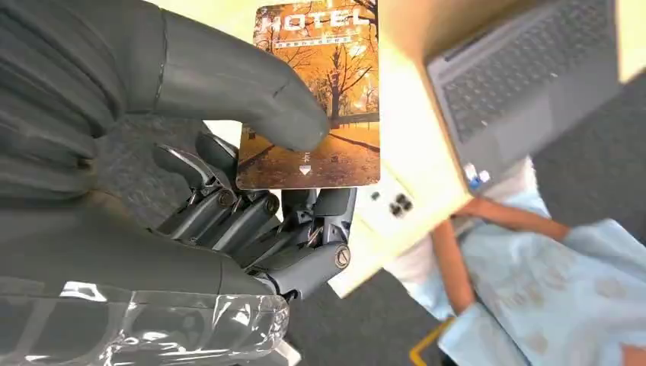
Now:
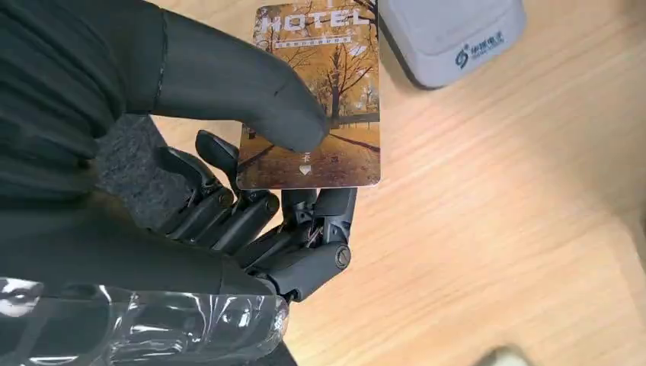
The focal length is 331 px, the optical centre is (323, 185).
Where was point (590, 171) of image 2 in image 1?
[388, 32]
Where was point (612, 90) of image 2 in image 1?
out of view
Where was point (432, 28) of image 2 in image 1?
out of view
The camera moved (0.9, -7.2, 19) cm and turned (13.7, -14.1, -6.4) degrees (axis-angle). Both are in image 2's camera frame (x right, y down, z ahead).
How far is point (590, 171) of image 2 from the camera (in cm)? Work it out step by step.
Match in image 1: (388, 32)
Lens distortion: small
With the camera's turn undone = (388, 32) rotated by (-13.7, 14.1, 6.4) degrees = (483, 124)
Disparity in x = 483 − 590 = -107 px
Pixels from centre = 483 − 323 = 160 px
Depth = (focal length × move right − pixels from centre × move ahead) / disparity = (331 × 0.9 − 160 × 19) / (-107) = (297.9 − 3040) / (-107) = -2742.1 / (-107) = 25.6 cm
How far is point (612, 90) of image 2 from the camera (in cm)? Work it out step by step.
Match in image 1: out of view, so can't triangulate
Depth by eye ≈ 24.2 cm
